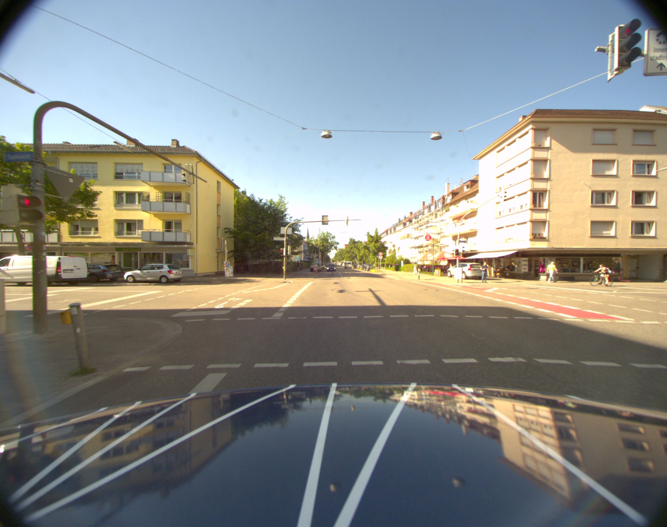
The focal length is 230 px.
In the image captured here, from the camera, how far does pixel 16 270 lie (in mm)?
14122

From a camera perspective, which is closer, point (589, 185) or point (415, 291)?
point (415, 291)

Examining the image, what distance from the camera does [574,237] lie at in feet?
69.6

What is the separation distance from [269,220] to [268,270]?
6270 mm

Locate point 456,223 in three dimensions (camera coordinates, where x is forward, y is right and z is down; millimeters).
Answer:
(35251, 18307, -6447)

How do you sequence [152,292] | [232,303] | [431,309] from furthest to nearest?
[152,292], [232,303], [431,309]

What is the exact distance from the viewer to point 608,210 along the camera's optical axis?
21231 mm

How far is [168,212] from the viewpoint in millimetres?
22111

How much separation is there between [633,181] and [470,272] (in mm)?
16477

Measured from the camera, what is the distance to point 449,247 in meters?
37.0

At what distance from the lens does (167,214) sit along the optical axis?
22.9m

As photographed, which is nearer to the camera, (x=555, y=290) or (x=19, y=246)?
(x=555, y=290)

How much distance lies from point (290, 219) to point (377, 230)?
1659 cm

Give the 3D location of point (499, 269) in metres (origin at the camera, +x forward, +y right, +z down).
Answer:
(26.93, 18.93, 0.34)

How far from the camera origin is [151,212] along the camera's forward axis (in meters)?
22.3

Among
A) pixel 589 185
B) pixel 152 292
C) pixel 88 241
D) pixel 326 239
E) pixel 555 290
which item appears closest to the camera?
pixel 152 292

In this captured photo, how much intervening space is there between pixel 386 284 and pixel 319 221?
28.3 ft

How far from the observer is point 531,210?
21.1 metres

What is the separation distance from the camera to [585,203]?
69.5 feet

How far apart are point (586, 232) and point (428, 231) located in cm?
2379

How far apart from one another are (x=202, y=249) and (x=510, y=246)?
103 feet

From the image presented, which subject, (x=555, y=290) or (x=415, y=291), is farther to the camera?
(x=555, y=290)

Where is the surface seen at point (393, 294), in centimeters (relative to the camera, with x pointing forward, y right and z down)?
(1206, 305, 145)
